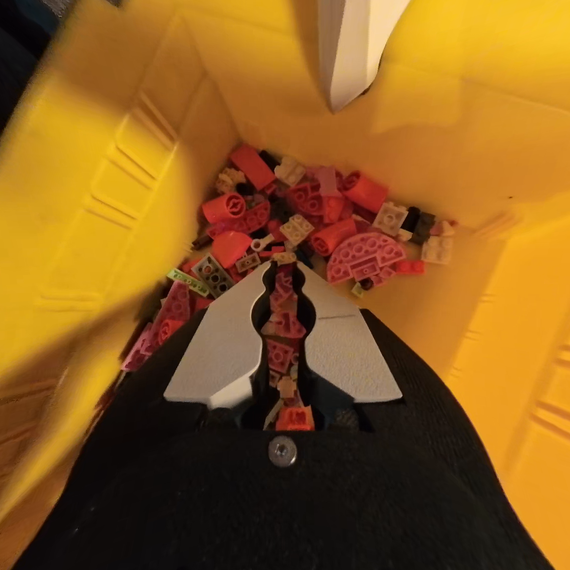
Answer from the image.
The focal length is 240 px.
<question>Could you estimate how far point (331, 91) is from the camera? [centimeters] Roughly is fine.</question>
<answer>9 cm</answer>
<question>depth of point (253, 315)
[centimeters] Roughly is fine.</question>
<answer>9 cm</answer>
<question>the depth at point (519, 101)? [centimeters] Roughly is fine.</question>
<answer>8 cm</answer>
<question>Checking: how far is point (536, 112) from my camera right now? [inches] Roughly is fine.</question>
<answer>3 in</answer>
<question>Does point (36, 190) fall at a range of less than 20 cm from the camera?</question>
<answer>yes</answer>
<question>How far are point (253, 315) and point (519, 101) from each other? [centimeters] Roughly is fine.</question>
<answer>12 cm</answer>
